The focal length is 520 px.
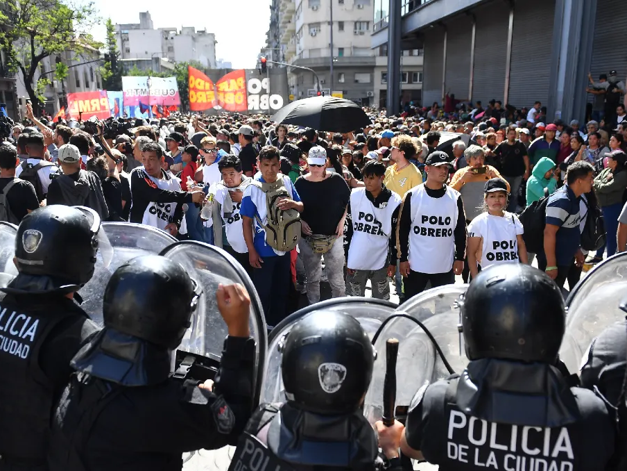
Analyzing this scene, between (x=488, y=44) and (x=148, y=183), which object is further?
(x=488, y=44)

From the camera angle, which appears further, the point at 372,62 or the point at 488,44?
the point at 372,62

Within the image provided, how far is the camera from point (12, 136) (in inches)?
450

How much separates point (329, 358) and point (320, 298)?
4280 millimetres

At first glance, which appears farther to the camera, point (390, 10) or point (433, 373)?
point (390, 10)

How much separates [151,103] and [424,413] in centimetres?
2103

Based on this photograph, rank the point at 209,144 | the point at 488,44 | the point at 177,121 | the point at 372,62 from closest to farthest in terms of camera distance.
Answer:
the point at 209,144 → the point at 177,121 → the point at 488,44 → the point at 372,62

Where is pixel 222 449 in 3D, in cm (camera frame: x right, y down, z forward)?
(-64, 149, 363)

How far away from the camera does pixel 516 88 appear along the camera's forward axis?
21.4 m

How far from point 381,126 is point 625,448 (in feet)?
39.6

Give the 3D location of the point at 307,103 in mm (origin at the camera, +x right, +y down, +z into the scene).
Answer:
(-100, -2169, 8656)

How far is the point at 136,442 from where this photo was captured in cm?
168

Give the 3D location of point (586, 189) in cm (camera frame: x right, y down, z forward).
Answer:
(241, -41, 470)

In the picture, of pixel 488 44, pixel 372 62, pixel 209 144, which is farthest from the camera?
pixel 372 62

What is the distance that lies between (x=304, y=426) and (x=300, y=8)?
7087 centimetres

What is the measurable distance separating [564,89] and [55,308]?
44.6 feet

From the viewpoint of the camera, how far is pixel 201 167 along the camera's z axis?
7.46 meters

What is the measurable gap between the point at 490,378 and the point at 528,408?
0.13 metres

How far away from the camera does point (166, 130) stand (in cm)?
1402

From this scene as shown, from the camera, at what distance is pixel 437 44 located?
32.0 metres

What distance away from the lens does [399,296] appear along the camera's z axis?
5964mm

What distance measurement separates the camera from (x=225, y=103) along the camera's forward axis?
15711 mm

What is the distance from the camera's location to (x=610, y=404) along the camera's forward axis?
166 cm
